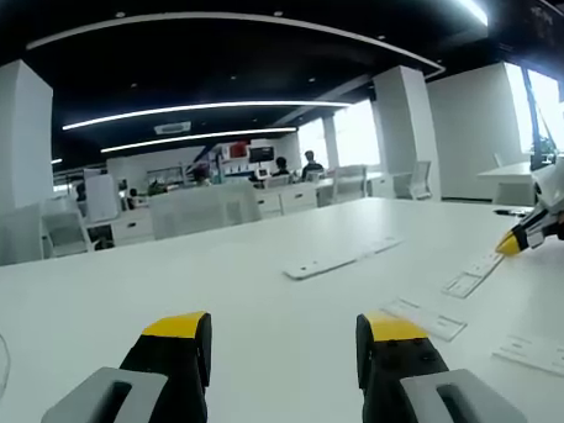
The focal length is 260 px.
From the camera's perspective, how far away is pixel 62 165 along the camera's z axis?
14.404ft

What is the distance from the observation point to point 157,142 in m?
5.113

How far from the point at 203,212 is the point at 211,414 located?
969 millimetres

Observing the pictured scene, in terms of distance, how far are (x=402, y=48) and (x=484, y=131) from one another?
207.9 centimetres

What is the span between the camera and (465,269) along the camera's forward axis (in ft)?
1.167

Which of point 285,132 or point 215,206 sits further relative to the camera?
point 285,132

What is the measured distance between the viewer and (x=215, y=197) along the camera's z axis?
1086 millimetres

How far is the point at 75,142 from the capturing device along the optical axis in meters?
4.576

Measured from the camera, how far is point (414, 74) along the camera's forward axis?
3.690 metres

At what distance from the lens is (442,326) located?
0.231 meters

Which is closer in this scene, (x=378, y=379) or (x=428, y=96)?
(x=378, y=379)

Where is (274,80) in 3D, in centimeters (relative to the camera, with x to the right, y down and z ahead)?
(-13.0, -234.2, 424.8)

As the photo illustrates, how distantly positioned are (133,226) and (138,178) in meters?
3.573

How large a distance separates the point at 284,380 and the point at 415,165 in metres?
3.919

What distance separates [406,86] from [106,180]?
14.461 feet

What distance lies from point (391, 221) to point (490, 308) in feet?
1.970

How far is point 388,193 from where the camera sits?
3509mm

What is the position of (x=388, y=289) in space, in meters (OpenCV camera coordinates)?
(0.159, 0.117, 0.356)

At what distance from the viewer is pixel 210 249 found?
0.727m

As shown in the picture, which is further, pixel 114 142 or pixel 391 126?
pixel 114 142

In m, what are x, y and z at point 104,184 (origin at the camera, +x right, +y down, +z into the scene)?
(-1.632, -0.246, 1.976)

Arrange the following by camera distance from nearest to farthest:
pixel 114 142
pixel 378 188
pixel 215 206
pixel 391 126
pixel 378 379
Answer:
pixel 378 379 < pixel 215 206 < pixel 378 188 < pixel 391 126 < pixel 114 142

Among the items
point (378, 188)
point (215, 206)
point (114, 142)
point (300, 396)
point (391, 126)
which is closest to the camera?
point (300, 396)
